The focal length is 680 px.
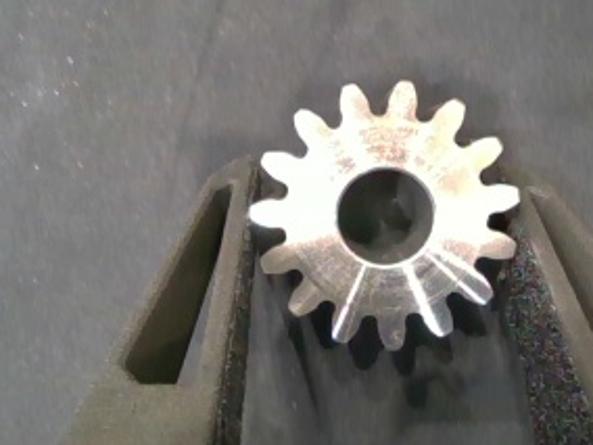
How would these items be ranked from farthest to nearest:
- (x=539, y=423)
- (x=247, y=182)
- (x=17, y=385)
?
(x=17, y=385) → (x=247, y=182) → (x=539, y=423)

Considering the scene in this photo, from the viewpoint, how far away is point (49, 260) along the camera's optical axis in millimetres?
135

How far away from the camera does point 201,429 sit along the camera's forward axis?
0.237ft

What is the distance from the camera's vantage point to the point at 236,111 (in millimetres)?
130

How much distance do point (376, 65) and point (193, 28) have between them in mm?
36

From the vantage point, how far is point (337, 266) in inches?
4.38

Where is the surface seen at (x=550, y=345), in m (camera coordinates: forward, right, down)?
(0.091, 0.034, 0.017)

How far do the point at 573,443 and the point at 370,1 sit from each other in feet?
0.28

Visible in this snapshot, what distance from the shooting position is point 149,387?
77mm

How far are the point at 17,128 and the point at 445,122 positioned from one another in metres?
0.08

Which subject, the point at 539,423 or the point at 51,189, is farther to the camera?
the point at 51,189

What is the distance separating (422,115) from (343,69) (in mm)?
17

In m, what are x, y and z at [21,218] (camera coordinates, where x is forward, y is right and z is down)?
(0.134, -0.054, -0.001)

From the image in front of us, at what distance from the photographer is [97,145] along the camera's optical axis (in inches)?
5.19

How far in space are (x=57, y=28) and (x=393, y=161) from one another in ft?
0.23

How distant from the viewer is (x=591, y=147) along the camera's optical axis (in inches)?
5.01

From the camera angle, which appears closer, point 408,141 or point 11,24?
point 408,141

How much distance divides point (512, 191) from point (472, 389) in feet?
0.15

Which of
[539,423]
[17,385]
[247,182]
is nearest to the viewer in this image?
[539,423]

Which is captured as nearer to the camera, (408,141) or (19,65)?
(408,141)

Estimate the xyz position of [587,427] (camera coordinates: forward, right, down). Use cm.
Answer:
(7.7, 3.3, 2.3)

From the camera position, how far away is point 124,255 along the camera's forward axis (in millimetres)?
134

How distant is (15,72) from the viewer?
13.1cm
